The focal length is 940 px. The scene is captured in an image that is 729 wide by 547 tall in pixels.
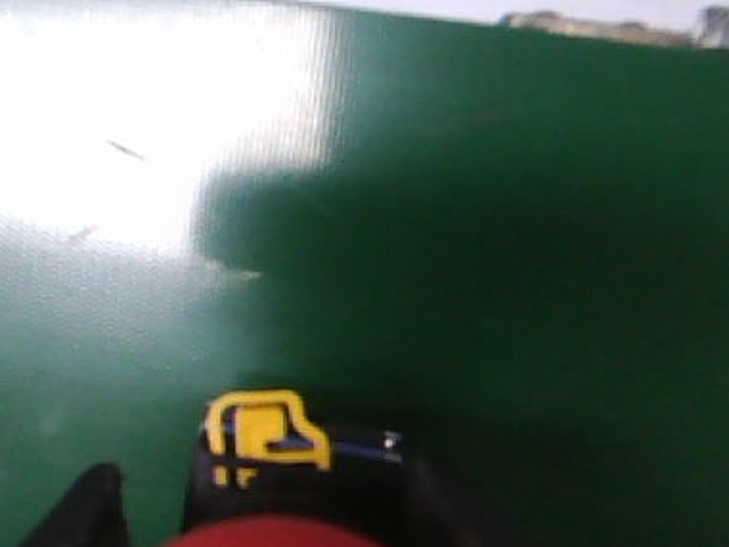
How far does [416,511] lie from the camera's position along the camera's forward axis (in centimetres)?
11.0

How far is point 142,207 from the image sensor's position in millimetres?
168

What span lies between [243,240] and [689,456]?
8.9 centimetres

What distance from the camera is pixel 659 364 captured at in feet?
0.577

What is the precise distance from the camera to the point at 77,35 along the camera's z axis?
0.165m

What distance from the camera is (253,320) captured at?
0.170 m

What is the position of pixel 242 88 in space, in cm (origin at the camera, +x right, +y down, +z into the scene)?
(-2.2, -3.3, 16.8)

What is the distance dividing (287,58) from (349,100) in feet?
0.044

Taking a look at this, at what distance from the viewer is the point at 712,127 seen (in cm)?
17.4

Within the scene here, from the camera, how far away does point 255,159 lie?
16.9 cm

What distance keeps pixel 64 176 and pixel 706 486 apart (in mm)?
128

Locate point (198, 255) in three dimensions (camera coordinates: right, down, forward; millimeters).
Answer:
(-30, -3, 169)

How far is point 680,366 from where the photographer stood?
176 mm

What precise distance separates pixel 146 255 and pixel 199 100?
30mm

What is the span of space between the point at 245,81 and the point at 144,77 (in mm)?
18

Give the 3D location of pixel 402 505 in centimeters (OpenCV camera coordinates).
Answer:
(0.5, 2.8, 11.5)

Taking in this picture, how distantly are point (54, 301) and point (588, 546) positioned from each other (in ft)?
0.350

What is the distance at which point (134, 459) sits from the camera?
170 millimetres
